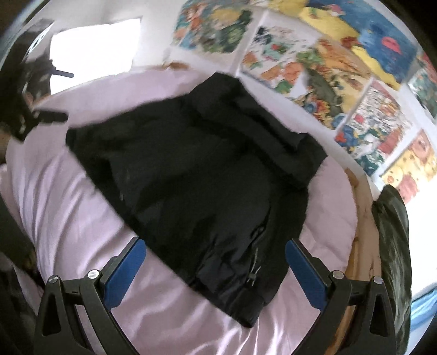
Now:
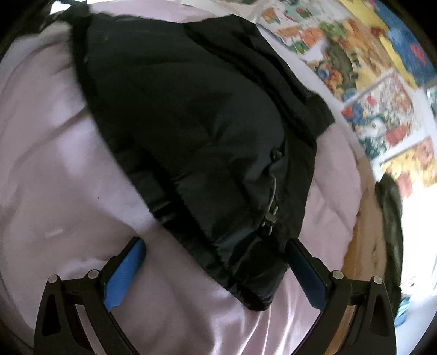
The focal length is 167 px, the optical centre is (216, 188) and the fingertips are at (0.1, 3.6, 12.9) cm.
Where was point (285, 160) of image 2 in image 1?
[268, 229]
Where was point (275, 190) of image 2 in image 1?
[256, 257]
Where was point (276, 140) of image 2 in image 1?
[259, 220]
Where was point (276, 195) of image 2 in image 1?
[259, 260]
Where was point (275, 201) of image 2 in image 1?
[258, 264]
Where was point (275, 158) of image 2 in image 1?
[258, 234]
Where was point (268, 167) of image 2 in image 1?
[251, 245]
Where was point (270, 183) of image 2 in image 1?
[252, 254]
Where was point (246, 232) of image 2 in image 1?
[236, 286]
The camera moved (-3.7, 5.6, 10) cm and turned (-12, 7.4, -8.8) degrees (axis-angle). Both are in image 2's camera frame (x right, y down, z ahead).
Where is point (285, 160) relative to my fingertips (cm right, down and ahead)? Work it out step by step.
Same point in image 1: (268, 229)
Lens distortion: small
Without the rotation = (268, 229) rotated by (12, -7.4, 8.8) degrees = (240, 198)
Parallax in x = 240 - 285 = -45 px
Pixels from centre = 240 - 216 = 24 px
Depth = (focal length × move right - pixels from centre × move ahead) / parallax = (167 × (-3.7) - 24 × 10) / (-45) = (-617.9 - 240) / (-45) = -857.9 / (-45) = 19.1 cm
Right of the camera ≈ 8.5 cm
Down from the camera ≈ -3.4 cm
From the fingertips = (right, down, depth) - fingertips = (8.5, -3.4, 19.1) - (0.1, 3.6, 12.9) = (8.4, -7.0, 6.2) cm
Would the fingertips close on that exact spot? no
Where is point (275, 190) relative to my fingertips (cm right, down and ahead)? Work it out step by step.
Same point in image 1: (256, 257)
Lens distortion: small
Without the rotation = (256, 257) rotated by (12, -7.4, 8.8) degrees = (224, 221)
Parallax in x = 224 - 275 = -51 px
Pixels from centre = 224 - 216 = 8 px
Depth = (focal length × move right - pixels from centre × move ahead) / parallax = (167 × (-3.7) - 8 × 10) / (-51) = (-617.9 - 80) / (-51) = -697.9 / (-51) = 13.7 cm
Right of the camera ≈ 5.1 cm
Down from the camera ≈ 0.2 cm
From the fingertips = (right, down, depth) - fingertips = (5.1, 0.2, 13.7) - (0.1, 3.6, 12.9) = (5.0, -3.4, 0.8) cm
Would the fingertips close on that exact spot? no
